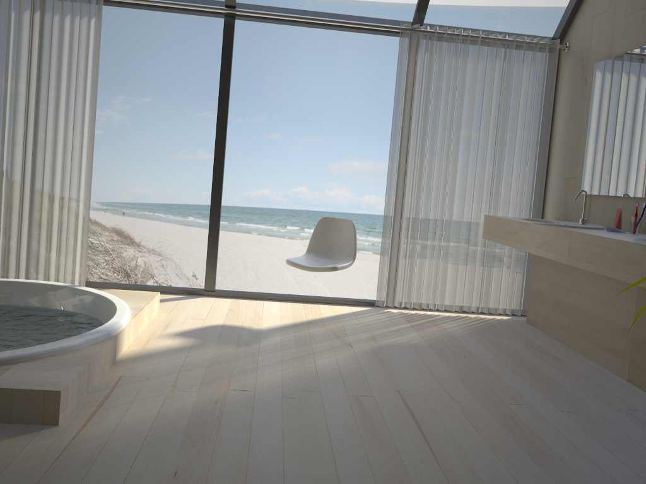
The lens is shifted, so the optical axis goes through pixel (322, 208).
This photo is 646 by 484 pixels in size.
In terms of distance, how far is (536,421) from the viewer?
2.33 m

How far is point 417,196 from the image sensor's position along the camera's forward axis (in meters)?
4.13

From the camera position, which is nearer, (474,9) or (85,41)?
(85,41)

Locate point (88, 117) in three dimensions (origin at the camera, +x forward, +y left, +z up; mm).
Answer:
(3911, 1641, 638)

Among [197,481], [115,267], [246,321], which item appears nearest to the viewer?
[197,481]

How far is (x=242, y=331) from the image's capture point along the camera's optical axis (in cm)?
328

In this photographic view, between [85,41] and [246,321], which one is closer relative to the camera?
[246,321]

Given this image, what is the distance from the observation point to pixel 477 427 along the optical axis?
2.22 metres

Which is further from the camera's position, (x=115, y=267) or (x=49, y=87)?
(x=115, y=267)

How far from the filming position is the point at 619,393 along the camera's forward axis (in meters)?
2.76

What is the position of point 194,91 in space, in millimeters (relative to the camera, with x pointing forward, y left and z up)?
(13851, 3184, 2916)

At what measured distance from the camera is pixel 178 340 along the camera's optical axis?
3.01 metres

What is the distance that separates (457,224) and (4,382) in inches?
122

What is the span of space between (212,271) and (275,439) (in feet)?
7.47

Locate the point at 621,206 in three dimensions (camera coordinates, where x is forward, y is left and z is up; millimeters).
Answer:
(3334, -1783, 13)

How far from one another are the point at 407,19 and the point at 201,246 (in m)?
7.74

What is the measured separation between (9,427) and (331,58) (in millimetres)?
13227

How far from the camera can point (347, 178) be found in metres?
14.4

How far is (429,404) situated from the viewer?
2415mm

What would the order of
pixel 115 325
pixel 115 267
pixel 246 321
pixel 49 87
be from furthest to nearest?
1. pixel 115 267
2. pixel 49 87
3. pixel 246 321
4. pixel 115 325

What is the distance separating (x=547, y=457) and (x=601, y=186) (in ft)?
6.75

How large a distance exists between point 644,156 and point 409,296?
1.81 metres

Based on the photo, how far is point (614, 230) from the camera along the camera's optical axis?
10.0 ft
